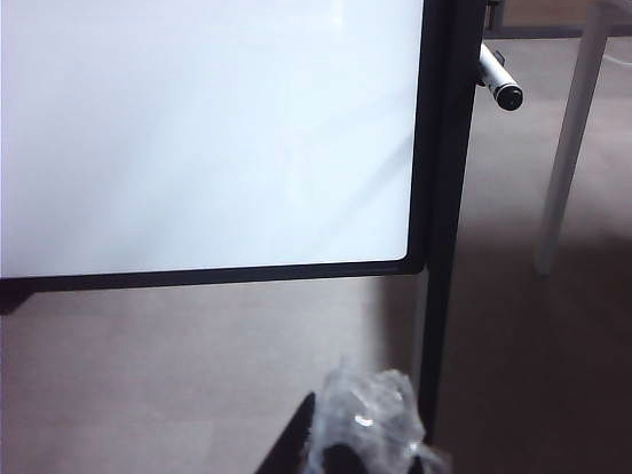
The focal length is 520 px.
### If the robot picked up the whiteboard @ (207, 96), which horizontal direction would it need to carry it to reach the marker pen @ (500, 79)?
Right.

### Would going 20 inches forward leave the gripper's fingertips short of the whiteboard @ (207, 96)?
No.

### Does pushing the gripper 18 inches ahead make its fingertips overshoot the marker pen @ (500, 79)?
Yes.

